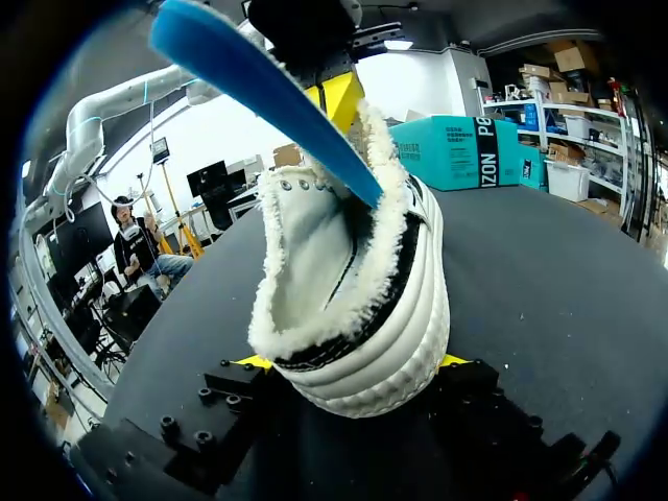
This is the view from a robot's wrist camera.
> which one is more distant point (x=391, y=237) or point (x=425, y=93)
point (x=425, y=93)
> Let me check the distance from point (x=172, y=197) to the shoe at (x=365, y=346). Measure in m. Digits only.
3.2
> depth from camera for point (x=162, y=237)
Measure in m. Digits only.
2.1
